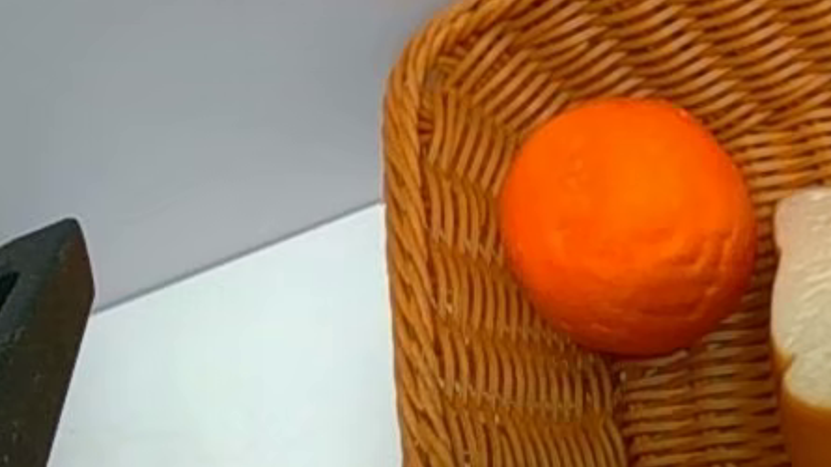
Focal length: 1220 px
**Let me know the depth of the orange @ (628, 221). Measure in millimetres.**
It's 334 millimetres away.

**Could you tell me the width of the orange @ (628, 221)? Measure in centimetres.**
6.9 centimetres or so.

